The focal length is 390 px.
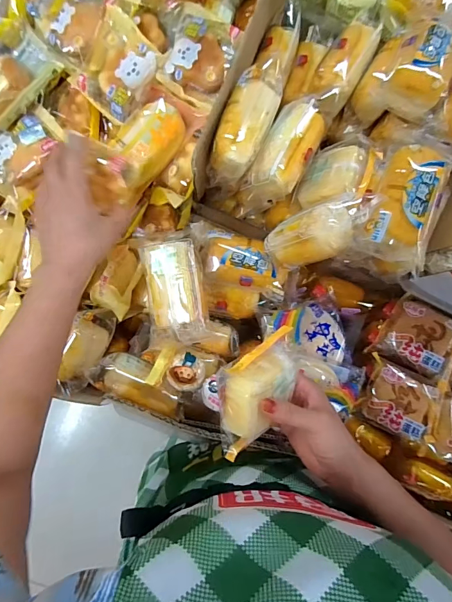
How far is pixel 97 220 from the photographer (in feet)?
1.369

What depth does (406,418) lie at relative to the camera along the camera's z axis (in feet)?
1.620

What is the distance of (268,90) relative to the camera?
0.433m

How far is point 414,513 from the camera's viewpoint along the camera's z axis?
0.343 meters

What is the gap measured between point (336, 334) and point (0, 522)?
15.99 inches

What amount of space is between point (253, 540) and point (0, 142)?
0.526 m

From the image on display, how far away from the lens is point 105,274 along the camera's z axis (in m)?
0.492

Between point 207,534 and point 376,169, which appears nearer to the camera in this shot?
point 207,534

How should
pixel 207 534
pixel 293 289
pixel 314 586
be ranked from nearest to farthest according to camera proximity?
1. pixel 314 586
2. pixel 207 534
3. pixel 293 289

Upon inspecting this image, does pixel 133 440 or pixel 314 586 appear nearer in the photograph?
pixel 314 586

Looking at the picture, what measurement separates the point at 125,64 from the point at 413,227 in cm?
37.4

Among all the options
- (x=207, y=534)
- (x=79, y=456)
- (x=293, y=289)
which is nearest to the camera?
(x=207, y=534)

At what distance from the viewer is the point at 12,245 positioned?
0.471 meters

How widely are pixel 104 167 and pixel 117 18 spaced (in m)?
0.189

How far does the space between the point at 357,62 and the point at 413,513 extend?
0.498m

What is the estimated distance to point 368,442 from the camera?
1.713ft

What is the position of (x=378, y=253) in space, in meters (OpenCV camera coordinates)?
(0.169, -0.051, 0.432)

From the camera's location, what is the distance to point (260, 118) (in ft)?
1.405

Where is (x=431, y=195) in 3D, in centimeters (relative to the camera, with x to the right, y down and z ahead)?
(21.0, -10.6, 40.1)

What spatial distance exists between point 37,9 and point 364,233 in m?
0.478

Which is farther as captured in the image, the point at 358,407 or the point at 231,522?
the point at 358,407

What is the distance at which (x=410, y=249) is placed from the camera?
0.415 m

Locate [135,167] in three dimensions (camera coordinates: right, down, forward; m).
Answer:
(-0.105, -0.153, 0.458)
